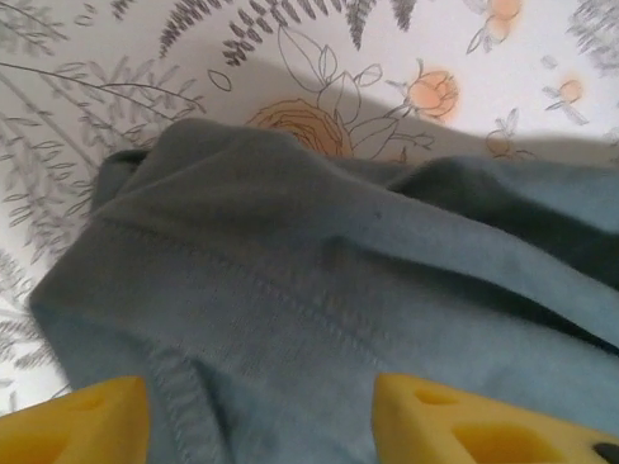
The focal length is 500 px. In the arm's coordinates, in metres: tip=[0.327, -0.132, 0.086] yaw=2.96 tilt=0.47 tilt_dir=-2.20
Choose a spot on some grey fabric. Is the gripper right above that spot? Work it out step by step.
Grey fabric: pixel (254, 273)
Spot straight below the gripper: (239, 358)
Error right in the picture: about 0.004 m
Error up in the picture: about 0.020 m
Picture right, in the arm's axes = (cos(yaw), sin(yaw)) = (cos(2.96), sin(2.96)) = (-0.984, 0.181)
Picture up, in the arm's axes = (-sin(yaw), cos(yaw)) = (-0.181, -0.984)
Move = error right * picture right + error up * picture up = 0.004 * (-0.984, 0.181) + 0.020 * (-0.181, -0.984) = (-0.008, -0.019) m
Goal = tip + move = (0.327, -0.132) + (-0.008, -0.019) = (0.319, -0.151) m
Length of the move = sqrt((-0.008)^2 + (-0.019)^2) = 0.021 m
Lined up (within 0.02 m)? 0.021 >= 0.02, so no
